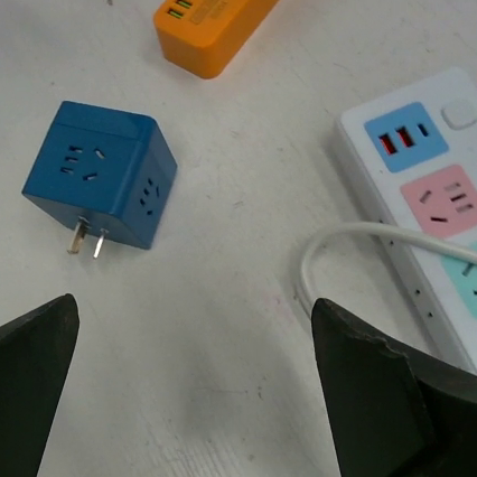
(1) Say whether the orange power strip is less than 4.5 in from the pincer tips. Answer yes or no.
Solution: no
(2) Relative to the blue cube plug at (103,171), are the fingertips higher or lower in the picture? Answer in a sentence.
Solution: In the picture, the fingertips appear lower than the blue cube plug at (103,171).
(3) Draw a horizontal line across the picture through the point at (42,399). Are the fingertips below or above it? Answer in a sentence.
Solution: In the picture, the fingertips are above the point at (42,399).
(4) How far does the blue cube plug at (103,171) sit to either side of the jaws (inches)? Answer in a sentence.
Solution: In the left-right direction, the blue cube plug at (103,171) is displaced from the claw by 2.0 in left.
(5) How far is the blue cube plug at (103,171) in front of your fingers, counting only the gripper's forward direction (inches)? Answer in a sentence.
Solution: The forward offset of the blue cube plug at (103,171) from the gripper's fingertips along the tool axis is 3.8 in.
